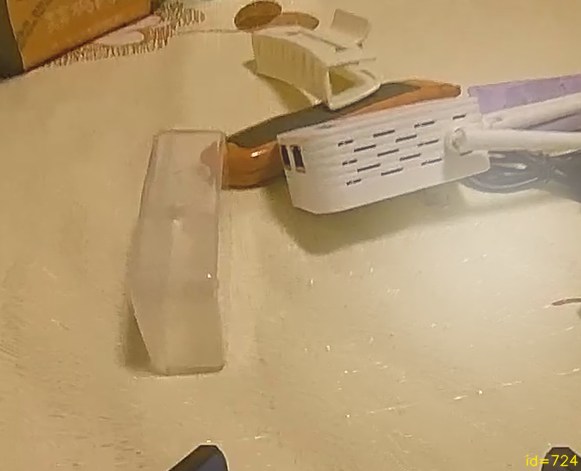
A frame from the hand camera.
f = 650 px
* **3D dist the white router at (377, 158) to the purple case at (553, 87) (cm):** 14.5
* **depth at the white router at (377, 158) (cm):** 26.4
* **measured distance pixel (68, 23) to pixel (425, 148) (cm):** 27.1
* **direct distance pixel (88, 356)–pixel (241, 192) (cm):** 10.9
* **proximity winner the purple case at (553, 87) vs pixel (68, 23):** purple case at (553, 87)
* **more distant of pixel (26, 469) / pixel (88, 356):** pixel (88, 356)
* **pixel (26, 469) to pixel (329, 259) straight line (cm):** 15.6
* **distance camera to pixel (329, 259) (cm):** 28.5
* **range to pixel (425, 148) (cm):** 26.9
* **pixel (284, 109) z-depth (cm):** 35.9
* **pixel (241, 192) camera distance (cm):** 31.5
